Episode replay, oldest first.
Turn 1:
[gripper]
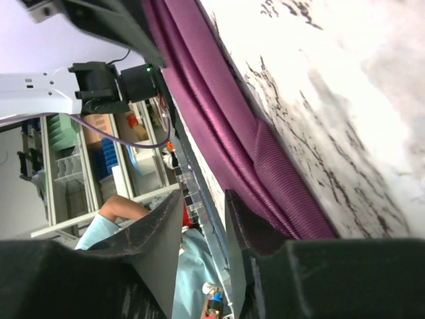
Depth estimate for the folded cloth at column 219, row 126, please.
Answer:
I'd estimate 0.108 m.
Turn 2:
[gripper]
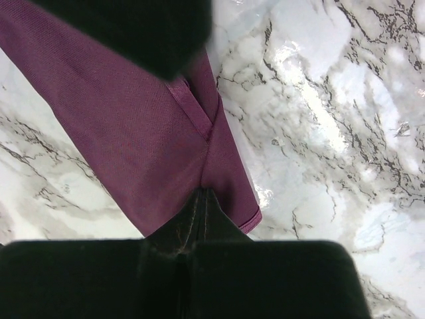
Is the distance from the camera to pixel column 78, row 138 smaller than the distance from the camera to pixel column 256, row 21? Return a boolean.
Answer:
false
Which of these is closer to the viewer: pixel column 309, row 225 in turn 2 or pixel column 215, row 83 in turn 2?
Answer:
Pixel column 215, row 83 in turn 2 sits closer.
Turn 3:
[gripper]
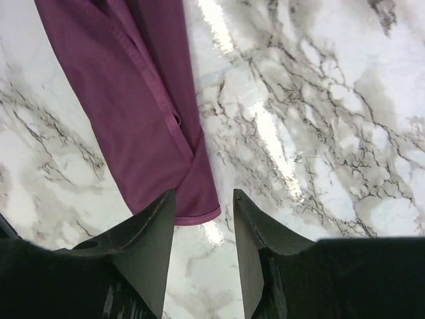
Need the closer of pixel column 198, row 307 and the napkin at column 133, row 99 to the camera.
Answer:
The napkin at column 133, row 99, by the look of it.
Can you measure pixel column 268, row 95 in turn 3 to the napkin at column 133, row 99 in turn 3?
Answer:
About 0.109 m apart.
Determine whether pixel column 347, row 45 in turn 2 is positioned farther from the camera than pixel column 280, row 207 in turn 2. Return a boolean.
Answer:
false
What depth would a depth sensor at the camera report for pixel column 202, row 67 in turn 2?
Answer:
Looks like 0.132 m.
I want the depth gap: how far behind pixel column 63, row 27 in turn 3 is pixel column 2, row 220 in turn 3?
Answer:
The gap is 0.069 m.
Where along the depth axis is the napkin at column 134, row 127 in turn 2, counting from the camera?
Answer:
0.143 m from the camera.
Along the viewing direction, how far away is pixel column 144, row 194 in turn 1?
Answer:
2.187 m, roughly.
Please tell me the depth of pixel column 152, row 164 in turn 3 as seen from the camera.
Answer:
About 0.214 m from the camera.
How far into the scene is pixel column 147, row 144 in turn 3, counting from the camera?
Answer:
The camera is 0.210 m from pixel column 147, row 144 in turn 3.
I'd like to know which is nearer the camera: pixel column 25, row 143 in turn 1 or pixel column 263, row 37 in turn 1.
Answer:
I'd say pixel column 263, row 37 in turn 1.
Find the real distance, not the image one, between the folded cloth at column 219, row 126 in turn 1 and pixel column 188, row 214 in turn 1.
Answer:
The distance is about 0.952 m.
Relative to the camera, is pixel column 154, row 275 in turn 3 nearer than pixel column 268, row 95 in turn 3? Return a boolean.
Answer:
true
